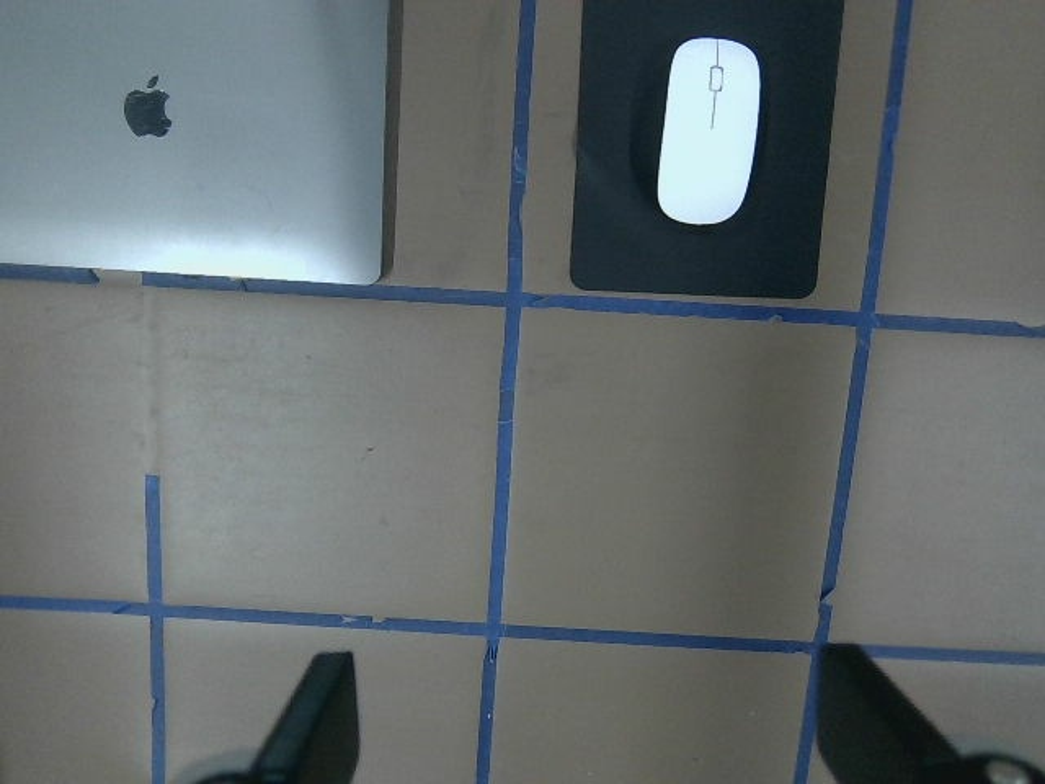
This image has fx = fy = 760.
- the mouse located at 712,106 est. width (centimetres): 5.8
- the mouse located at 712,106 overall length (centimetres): 11.1
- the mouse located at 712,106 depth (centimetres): 47.0
